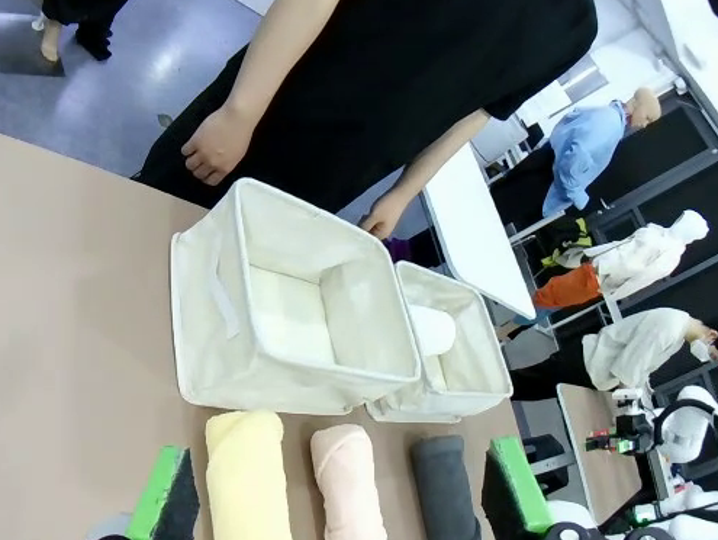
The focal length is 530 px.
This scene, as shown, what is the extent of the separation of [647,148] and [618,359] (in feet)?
10.883

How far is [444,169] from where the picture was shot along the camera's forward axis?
1.647 m

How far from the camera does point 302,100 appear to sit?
0.736 meters

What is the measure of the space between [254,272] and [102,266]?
8.86 inches

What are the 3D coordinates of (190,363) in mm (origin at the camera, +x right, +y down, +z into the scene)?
(-179, 99, 535)

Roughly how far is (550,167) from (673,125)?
2885 mm

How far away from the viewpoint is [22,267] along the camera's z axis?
0.442 meters

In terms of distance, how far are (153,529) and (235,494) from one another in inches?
16.05

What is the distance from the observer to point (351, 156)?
815mm

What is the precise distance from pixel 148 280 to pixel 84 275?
0.080 meters

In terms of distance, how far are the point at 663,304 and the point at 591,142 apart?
2682 mm

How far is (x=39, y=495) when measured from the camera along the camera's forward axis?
1.170 ft

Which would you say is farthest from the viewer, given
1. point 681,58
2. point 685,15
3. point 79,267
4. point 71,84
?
point 681,58

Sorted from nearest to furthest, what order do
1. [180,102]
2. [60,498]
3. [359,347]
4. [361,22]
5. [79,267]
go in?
[60,498] → [79,267] → [361,22] → [359,347] → [180,102]

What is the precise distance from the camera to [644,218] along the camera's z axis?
4460 mm

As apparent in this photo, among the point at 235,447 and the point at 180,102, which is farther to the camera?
the point at 180,102

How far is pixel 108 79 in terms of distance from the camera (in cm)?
181.8

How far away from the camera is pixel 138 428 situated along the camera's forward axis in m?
0.467

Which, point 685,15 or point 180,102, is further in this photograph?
point 685,15

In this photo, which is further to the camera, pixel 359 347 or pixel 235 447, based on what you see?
pixel 359 347

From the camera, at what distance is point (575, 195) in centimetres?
235.3

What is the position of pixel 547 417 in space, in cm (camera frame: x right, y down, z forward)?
(125.8, 95.4, 324.1)

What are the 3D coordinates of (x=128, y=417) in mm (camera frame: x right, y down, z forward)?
(-224, 141, 465)
